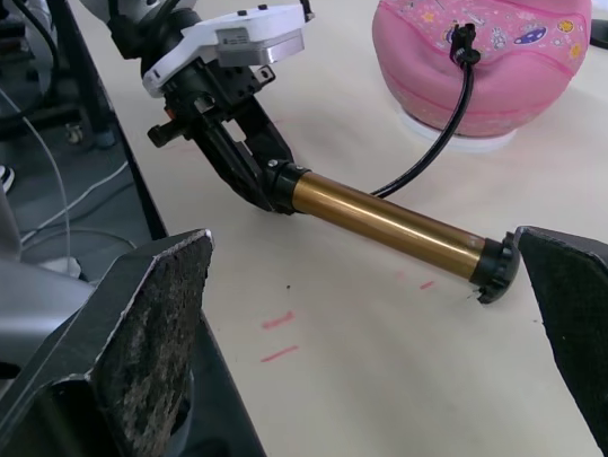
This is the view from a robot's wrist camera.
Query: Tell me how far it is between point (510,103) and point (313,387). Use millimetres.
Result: about 256mm
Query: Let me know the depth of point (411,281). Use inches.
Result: about 11.1in
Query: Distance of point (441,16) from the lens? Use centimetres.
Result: about 36.0cm
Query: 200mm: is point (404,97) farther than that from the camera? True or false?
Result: true
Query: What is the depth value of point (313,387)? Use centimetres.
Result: about 23.2cm
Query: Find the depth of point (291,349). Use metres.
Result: about 0.249m
